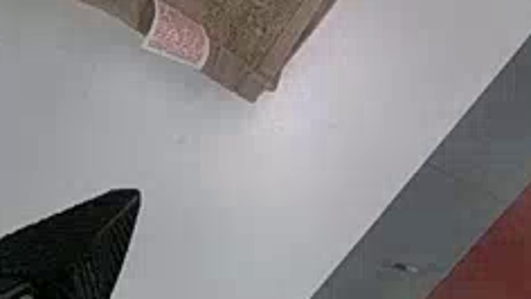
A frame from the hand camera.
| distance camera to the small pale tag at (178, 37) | 20.2 cm |
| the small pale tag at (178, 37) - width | 1.9 cm |
